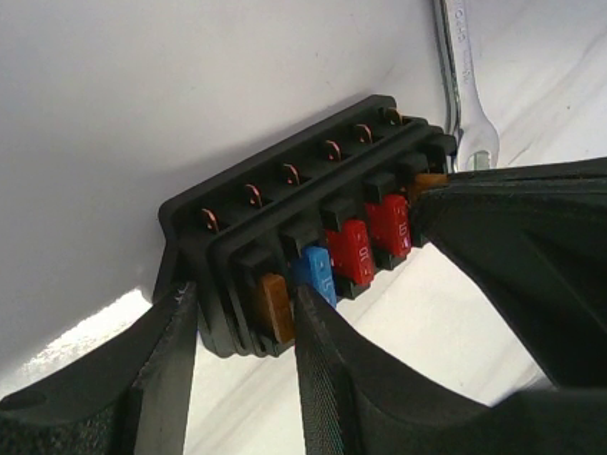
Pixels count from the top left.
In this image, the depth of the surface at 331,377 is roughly 0.092 m.
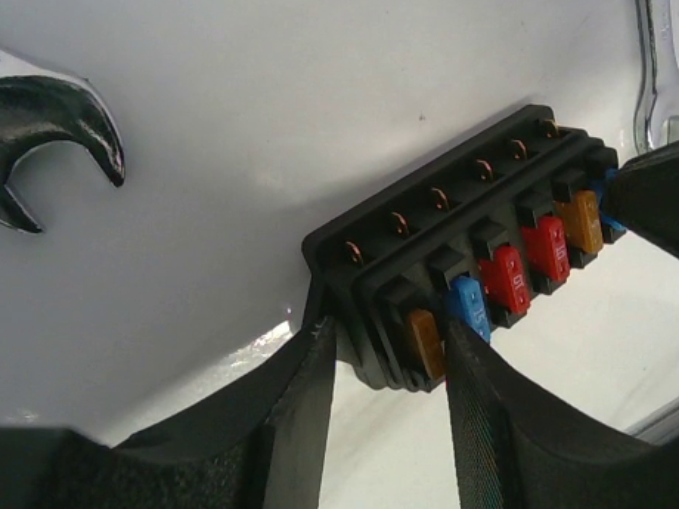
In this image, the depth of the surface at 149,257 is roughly 0.138 m.
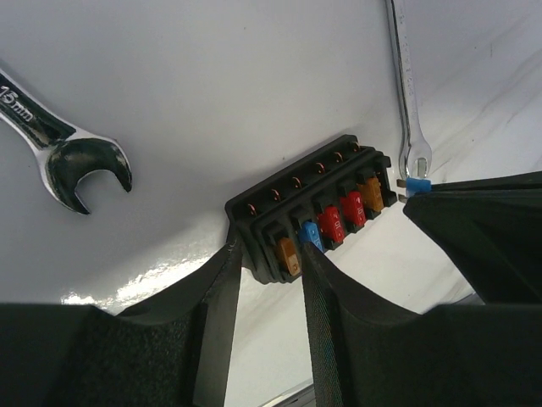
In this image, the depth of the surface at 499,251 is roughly 0.138 m.
